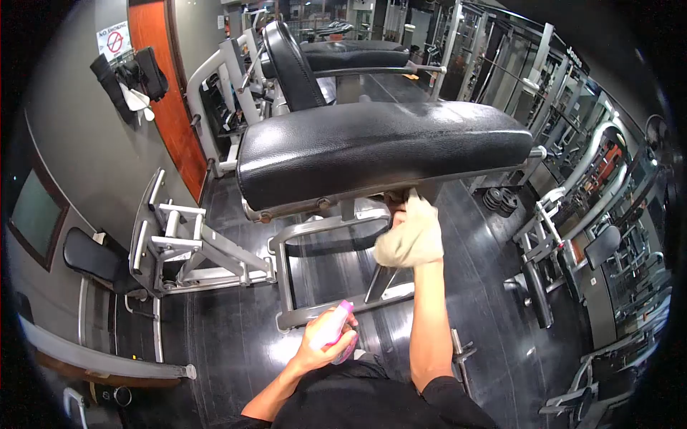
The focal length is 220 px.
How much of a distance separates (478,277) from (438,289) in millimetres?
1646

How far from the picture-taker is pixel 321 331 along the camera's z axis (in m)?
0.292

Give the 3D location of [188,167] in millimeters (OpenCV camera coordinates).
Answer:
(-1451, -493, 1644)

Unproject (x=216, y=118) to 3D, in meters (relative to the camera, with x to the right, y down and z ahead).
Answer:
(-1.318, -1.062, 1.832)

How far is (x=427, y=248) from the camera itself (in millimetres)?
336

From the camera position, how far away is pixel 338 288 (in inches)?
58.01

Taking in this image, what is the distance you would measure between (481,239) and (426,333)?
1.977 meters

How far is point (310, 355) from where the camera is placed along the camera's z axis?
0.294m

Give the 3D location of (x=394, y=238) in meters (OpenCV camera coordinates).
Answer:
(0.082, 0.030, 0.347)

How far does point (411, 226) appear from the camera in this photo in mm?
332

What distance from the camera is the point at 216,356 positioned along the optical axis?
1104 mm

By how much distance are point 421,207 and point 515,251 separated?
7.500 ft

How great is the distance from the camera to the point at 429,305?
1.104ft

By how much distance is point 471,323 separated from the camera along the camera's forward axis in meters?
1.363

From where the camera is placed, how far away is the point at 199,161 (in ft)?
5.481

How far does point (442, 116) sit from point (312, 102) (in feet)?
0.847

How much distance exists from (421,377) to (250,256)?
110.2 cm

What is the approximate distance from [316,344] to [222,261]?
3.588ft
